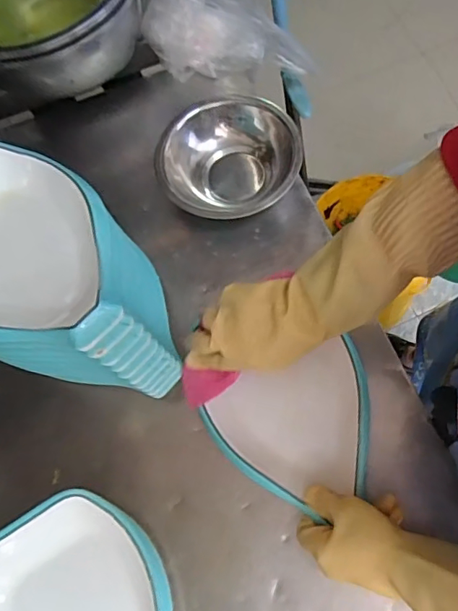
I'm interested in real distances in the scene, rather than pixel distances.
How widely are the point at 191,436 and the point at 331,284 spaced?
9.48 inches

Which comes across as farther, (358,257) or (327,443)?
(327,443)

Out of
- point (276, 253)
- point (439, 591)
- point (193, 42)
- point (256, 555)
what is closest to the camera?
point (439, 591)

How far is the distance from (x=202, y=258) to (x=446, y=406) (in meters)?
0.34

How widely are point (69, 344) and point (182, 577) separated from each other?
268 mm

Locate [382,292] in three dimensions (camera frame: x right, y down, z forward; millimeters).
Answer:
(137, -10, 408)

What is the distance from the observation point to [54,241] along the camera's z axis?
1.605 feet

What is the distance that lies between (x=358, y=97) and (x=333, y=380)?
182.0 centimetres

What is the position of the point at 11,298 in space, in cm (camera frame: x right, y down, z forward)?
(-16.8, -0.3, 46.9)

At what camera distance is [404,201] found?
0.37 metres

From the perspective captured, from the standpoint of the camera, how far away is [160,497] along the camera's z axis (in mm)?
529

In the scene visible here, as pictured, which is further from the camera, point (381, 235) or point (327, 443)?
point (327, 443)

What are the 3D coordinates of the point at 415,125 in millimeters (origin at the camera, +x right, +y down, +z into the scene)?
(802, -753, 1995)

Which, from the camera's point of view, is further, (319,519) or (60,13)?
(60,13)

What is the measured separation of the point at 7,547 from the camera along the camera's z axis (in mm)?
509

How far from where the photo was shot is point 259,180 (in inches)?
25.74

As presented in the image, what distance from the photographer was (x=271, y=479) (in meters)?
0.48

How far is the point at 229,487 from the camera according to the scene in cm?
51.7

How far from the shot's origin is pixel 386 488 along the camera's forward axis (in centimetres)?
47.6

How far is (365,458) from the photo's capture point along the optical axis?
0.49 meters

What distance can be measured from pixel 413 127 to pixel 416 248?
1.88 m

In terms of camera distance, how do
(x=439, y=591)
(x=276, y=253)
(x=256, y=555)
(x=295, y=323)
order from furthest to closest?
(x=276, y=253)
(x=256, y=555)
(x=295, y=323)
(x=439, y=591)

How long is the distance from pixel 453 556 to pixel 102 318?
32.7 centimetres
